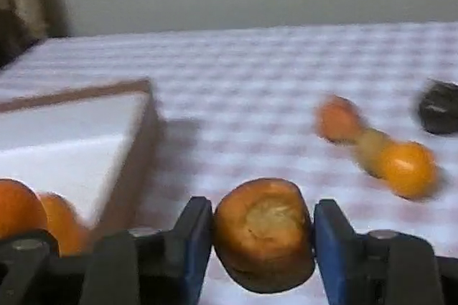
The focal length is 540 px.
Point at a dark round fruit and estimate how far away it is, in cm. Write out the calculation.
Position in the image: (446, 110)
Edge pixels: (446, 82), (446, 134)
Size in pixels = 134 - 82 = 52 px
Actual size: about 3.5 cm
Depth = focal length * actual size / size in pixels = 540 * 3.5 / 52 = 36.3 cm
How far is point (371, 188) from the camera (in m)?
0.305
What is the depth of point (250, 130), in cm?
39.9
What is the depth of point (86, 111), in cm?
41.1
